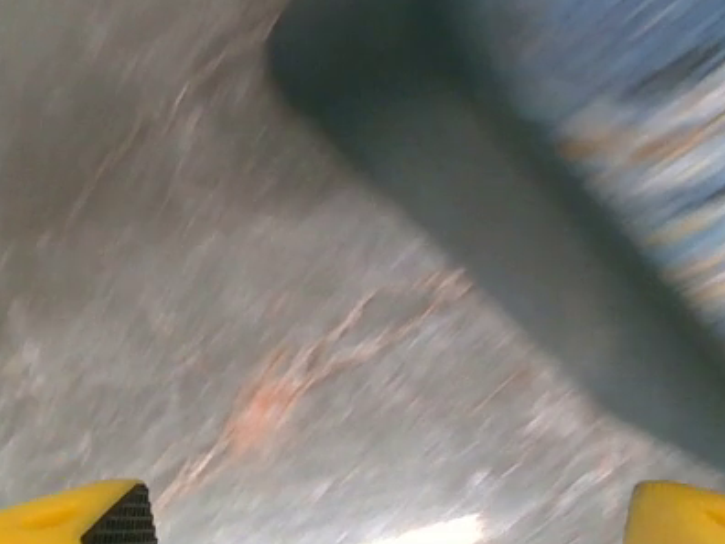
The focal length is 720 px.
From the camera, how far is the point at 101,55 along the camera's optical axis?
0.383 feet

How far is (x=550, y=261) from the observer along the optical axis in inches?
6.07

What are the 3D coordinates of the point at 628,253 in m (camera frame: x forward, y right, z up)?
(0.161, 0.060, 0.004)

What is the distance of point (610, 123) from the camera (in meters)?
0.154

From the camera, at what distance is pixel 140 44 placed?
119 mm

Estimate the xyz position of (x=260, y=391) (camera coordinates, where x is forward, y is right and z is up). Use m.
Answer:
(0.136, -0.019, -0.022)

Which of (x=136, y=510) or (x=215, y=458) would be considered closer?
(x=136, y=510)

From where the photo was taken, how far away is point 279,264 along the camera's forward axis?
0.438 feet

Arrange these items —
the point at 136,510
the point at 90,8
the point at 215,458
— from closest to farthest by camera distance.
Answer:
the point at 136,510 → the point at 90,8 → the point at 215,458

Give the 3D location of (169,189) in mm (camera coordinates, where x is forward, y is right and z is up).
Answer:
(124, -33, 14)

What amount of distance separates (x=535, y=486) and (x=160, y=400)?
0.086m

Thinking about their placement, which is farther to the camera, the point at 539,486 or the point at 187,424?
the point at 539,486

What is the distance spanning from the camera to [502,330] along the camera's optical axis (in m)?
0.153

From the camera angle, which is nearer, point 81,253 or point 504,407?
point 81,253

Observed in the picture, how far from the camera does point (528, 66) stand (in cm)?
14.5

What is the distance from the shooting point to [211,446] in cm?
13.5

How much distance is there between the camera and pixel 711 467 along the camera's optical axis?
0.183 m

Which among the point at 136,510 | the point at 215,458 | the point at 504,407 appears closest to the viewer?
the point at 136,510

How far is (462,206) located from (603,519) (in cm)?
8.6

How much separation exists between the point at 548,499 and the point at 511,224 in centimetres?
6.5

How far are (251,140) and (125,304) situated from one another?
36mm
